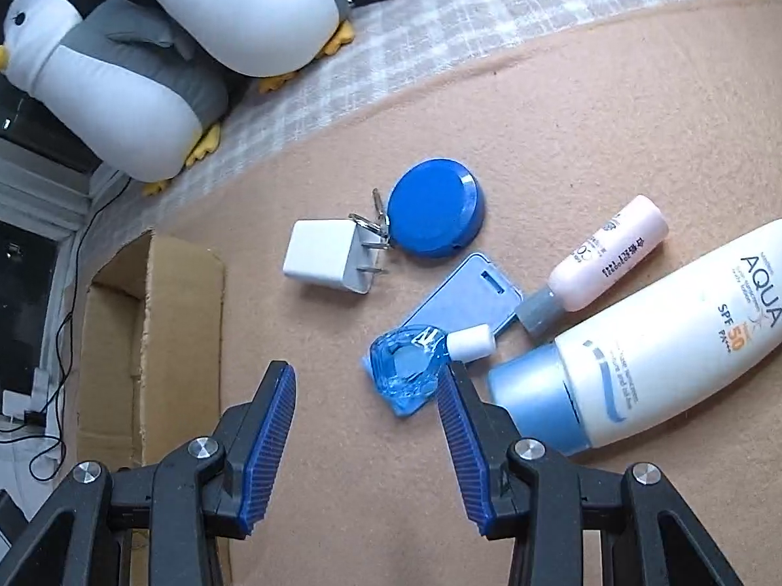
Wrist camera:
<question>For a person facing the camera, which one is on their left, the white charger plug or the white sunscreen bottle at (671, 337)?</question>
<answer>The white sunscreen bottle</answer>
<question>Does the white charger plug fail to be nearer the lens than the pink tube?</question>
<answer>Yes</answer>
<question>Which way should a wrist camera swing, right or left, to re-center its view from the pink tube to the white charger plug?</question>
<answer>Left</answer>
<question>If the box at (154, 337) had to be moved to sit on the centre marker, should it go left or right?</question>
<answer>Right</answer>
